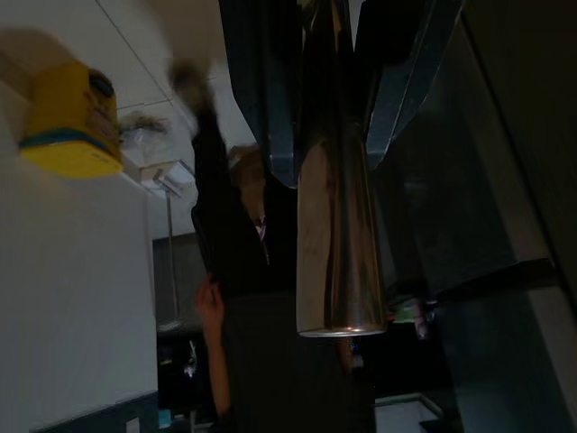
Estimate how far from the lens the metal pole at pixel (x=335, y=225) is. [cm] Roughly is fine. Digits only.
7

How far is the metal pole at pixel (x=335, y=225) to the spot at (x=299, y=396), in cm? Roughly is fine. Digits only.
90

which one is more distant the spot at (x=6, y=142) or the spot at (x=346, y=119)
spot at (x=6, y=142)

